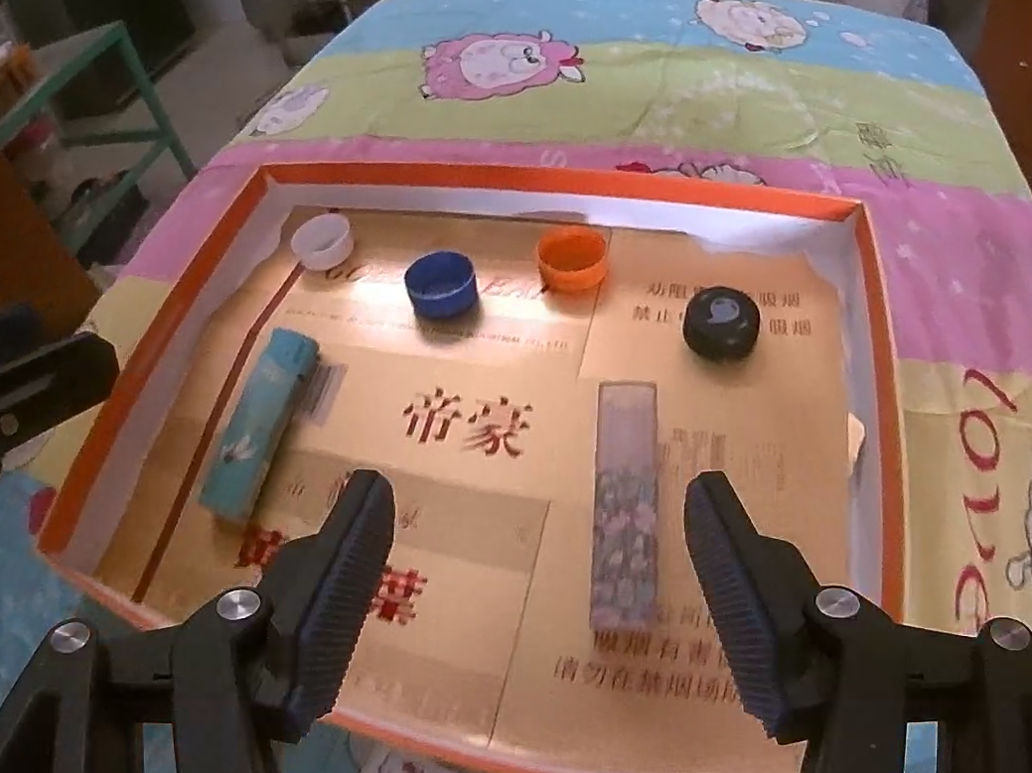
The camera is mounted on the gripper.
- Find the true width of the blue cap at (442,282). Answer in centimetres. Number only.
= 3.0
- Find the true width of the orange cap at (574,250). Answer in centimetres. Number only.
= 3.0
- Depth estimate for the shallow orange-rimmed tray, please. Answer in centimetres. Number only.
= 17.1
